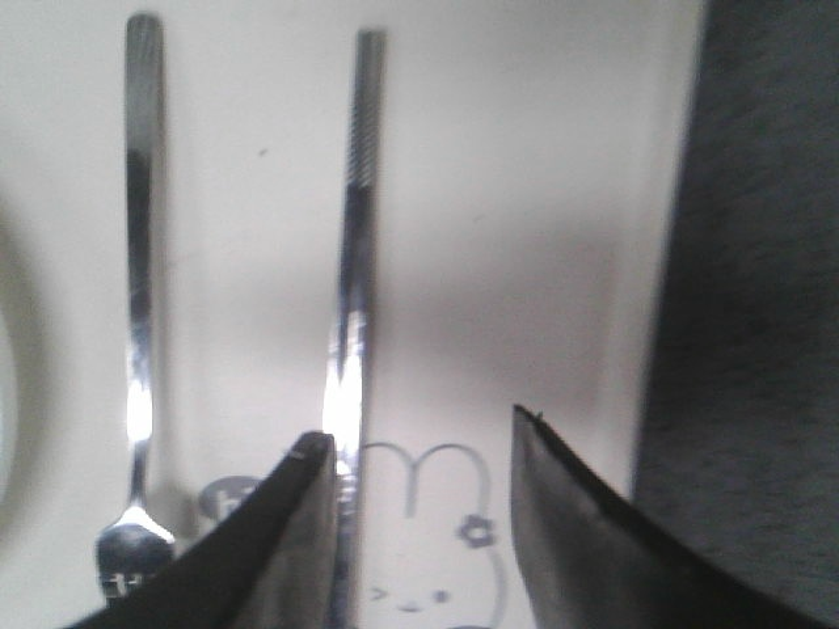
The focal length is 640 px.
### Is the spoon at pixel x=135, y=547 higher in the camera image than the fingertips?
No.

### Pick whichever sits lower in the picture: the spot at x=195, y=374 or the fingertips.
The fingertips.

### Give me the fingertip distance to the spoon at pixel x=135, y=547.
About 115 mm.

